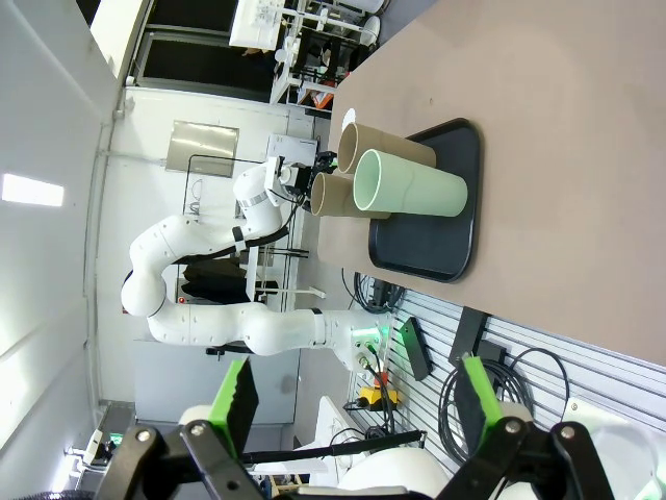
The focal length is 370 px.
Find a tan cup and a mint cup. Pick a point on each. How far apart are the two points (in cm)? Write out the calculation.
Tan cup: at (359, 138), depth ≈ 55.5 cm
Mint cup: at (391, 182), depth ≈ 48.1 cm
Gap in the image plane ≈ 9.5 cm
Depth gap = 55.5 - 48.1 = 7.4 cm
Straight-line distance = √(gap in the image plane² + depth gap²) = √(9.5² + 7.4²) = 12.0 cm
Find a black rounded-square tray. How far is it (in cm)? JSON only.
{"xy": [429, 247], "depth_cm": 63.1}
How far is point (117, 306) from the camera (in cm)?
397.7
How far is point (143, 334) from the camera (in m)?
4.13
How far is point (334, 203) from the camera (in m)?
0.70
